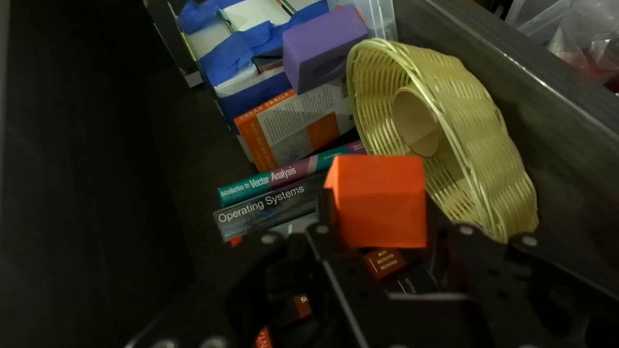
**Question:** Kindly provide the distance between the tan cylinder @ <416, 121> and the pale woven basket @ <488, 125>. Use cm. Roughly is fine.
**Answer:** Around 8 cm.

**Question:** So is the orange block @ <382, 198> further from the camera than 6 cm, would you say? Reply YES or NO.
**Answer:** YES

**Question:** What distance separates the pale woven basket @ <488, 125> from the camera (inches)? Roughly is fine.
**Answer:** It's roughly 10 in from the lens.

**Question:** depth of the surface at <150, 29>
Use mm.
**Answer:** Roughly 743 mm.

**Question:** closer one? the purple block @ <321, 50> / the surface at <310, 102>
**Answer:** It looks like the purple block @ <321, 50> is nearer.

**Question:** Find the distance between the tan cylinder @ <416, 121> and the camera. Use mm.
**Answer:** 330 mm from the camera.

